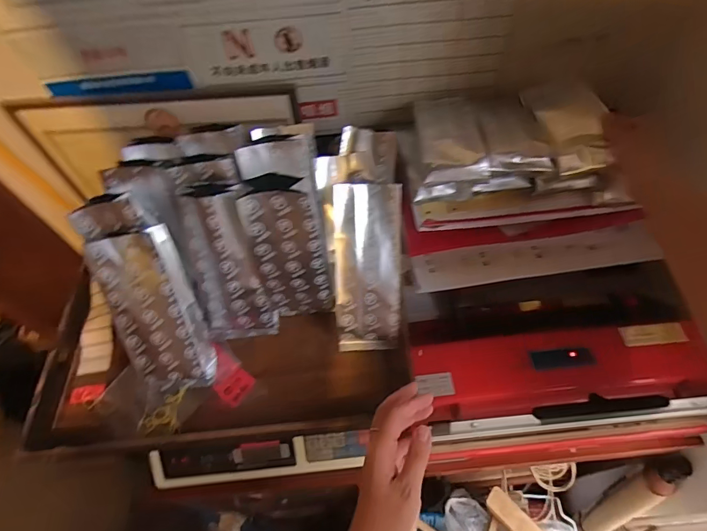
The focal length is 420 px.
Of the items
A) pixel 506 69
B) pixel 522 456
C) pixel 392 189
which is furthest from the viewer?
pixel 506 69

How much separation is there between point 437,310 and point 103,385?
0.478 m

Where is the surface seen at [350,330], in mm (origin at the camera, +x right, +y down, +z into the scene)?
(-3, 82, 534)

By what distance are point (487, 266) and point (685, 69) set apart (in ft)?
1.847

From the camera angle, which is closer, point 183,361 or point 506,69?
point 183,361

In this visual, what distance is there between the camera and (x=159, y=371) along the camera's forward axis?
1.691 ft

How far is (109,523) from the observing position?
1.015 metres

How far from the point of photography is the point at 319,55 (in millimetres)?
601

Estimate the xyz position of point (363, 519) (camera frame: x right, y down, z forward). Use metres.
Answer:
(0.008, 0.212, 0.349)

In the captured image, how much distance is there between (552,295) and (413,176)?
314mm

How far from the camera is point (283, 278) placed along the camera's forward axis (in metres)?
0.506

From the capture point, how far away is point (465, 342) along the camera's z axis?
0.685 m

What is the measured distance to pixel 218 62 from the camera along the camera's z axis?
60.7cm

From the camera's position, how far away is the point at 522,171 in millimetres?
509

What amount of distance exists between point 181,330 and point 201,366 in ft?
0.179

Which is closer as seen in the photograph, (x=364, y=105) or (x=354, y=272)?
(x=354, y=272)

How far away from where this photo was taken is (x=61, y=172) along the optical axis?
0.733 meters

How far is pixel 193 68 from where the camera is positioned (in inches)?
24.14

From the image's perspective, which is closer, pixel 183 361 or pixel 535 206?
pixel 183 361

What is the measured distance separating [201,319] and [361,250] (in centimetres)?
21.9

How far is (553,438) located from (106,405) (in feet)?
1.917

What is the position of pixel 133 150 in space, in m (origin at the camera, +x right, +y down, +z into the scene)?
(-0.273, -0.144, 0.532)

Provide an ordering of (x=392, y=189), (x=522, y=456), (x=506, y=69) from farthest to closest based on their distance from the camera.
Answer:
(x=506, y=69) > (x=522, y=456) > (x=392, y=189)
